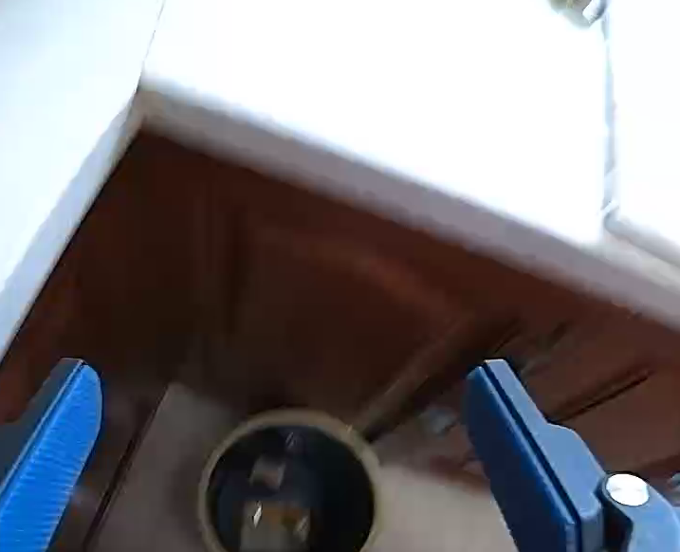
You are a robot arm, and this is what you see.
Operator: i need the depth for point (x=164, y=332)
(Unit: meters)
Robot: about 0.709 meters
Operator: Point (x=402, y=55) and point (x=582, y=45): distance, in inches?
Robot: about 6.5 inches
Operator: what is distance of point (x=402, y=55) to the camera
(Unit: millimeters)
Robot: about 348 millimeters
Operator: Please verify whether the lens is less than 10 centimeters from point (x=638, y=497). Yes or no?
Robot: yes
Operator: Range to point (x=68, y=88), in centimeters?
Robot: about 28.7 centimeters
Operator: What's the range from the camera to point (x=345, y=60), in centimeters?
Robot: about 33.6 centimeters
